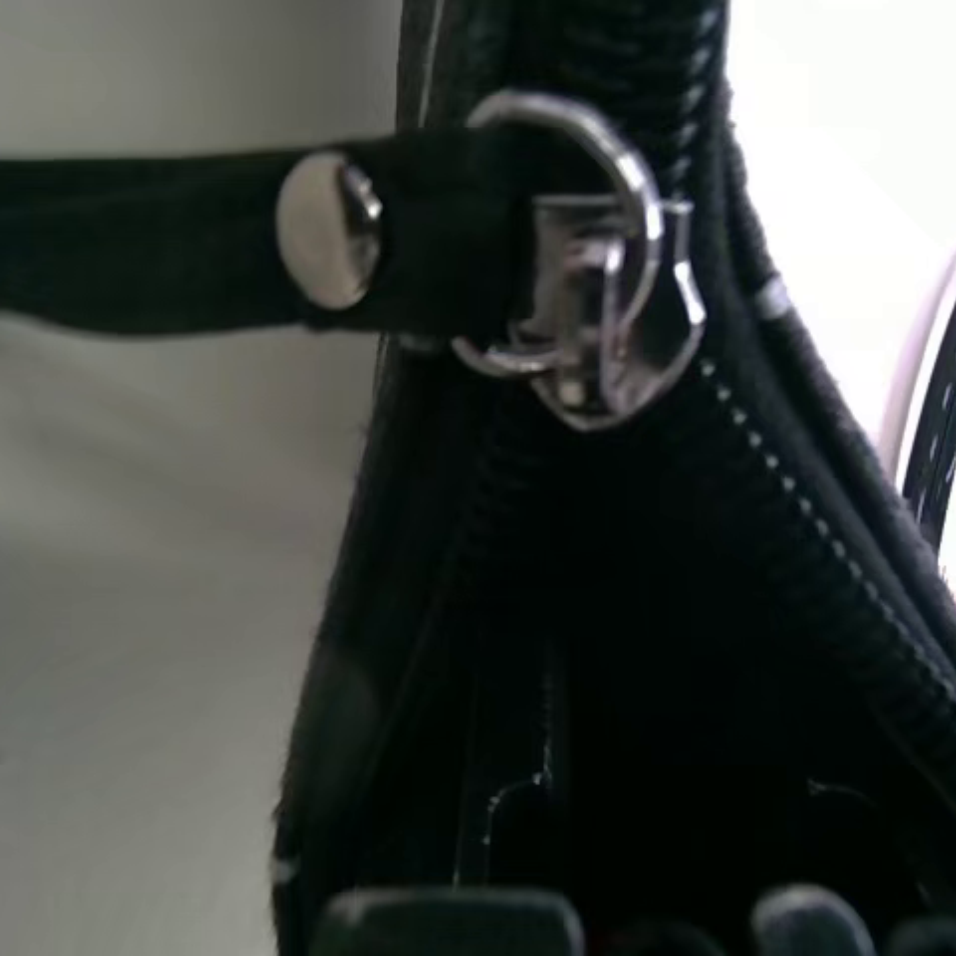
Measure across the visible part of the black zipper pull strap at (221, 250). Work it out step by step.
Actual span: about 1.4 cm
Edge pixels: (221, 156), (221, 331)
Span in the image = 331 - 156 = 175 px
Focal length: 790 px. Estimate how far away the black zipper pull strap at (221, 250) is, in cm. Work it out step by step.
Distance = focal length * actual span / span in the image = 790 * 1.4 / 175 = 6.3 cm
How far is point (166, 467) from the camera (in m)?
0.103
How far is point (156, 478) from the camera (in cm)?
10.3
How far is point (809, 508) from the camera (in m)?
0.063
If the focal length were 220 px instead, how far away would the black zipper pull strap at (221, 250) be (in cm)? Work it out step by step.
Distance = focal length * actual span / span in the image = 220 * 1.4 / 175 = 1.8 cm
